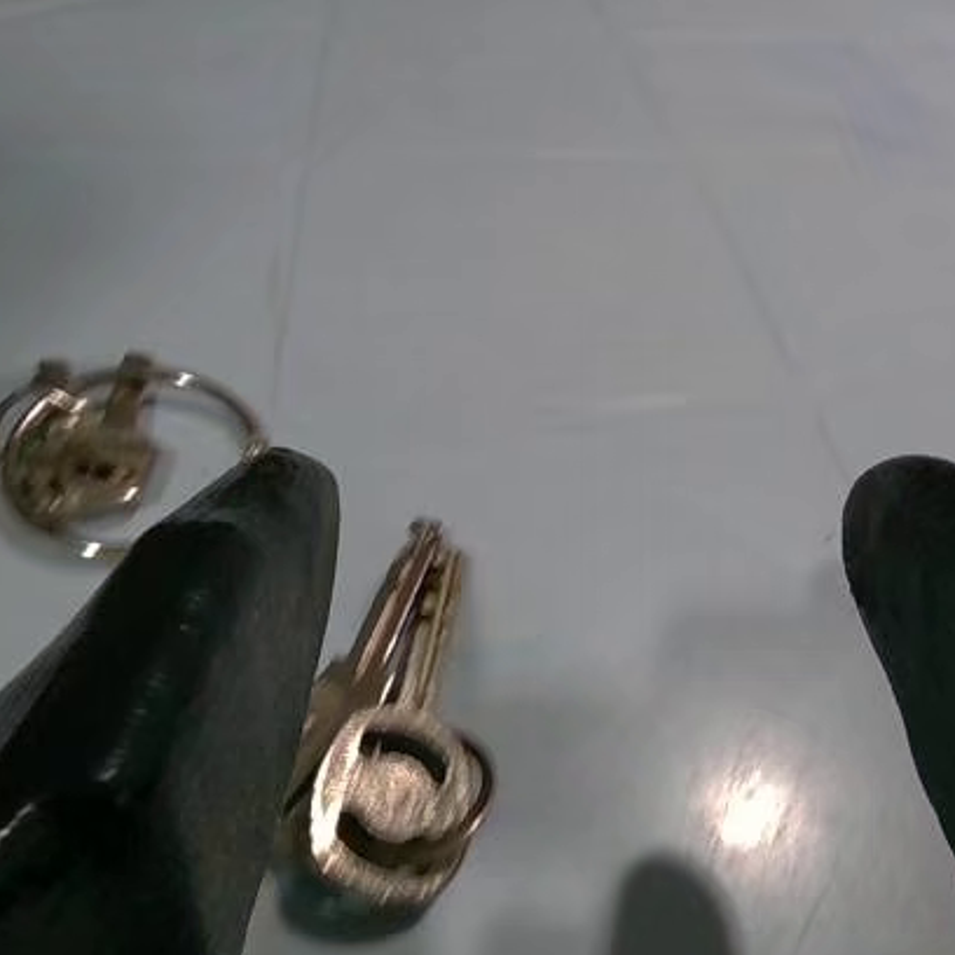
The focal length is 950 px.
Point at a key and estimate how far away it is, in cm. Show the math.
Location: (403, 785)
Edges: (371, 707), (492, 768)
Size in the image = √((492 − 371)² + (768 − 707)²) = 136 px
True size ≈ 1.8 cm
Distance = focal length × true size ÷ size in the image = 950 × 1.8 ÷ 136 = 12.6 cm
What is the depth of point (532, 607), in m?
0.15
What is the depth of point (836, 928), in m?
0.12
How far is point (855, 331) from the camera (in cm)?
22.3
